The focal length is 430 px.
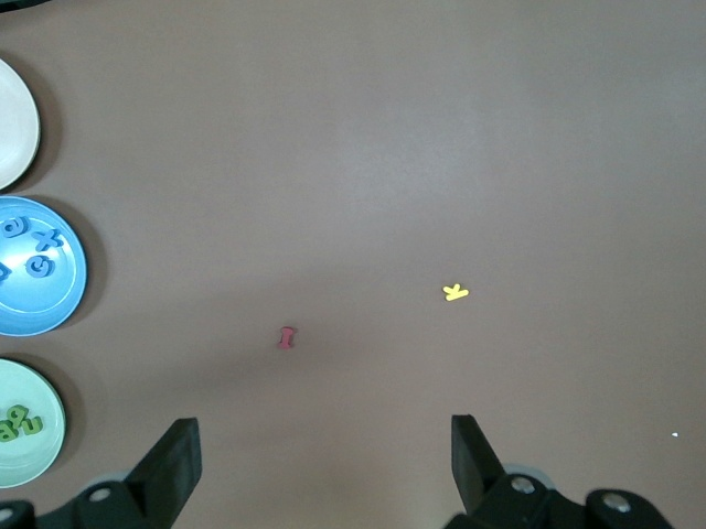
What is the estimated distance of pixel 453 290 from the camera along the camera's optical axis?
626 mm

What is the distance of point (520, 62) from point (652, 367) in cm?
50.1

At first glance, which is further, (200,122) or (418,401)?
(418,401)

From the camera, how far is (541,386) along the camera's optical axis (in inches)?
25.64

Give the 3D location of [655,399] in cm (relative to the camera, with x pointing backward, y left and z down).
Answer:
(-65.7, -46.8, 20.8)

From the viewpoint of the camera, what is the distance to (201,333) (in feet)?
2.072

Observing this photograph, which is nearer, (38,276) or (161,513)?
(161,513)

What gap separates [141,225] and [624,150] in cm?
70.5

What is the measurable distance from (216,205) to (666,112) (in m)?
0.659

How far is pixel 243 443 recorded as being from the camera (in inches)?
25.71

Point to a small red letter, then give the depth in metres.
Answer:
(287, 338), 0.629 metres

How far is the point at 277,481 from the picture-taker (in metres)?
0.661

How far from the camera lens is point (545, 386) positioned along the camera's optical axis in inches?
25.65

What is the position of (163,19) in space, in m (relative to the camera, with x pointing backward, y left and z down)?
(-0.579, 0.262, -0.339)

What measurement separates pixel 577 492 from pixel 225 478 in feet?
1.827

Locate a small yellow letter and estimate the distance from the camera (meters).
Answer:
(453, 292), 0.627 meters

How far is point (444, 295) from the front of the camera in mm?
632

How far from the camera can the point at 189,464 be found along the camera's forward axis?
0.139 metres

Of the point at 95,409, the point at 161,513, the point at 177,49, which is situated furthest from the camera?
the point at 95,409
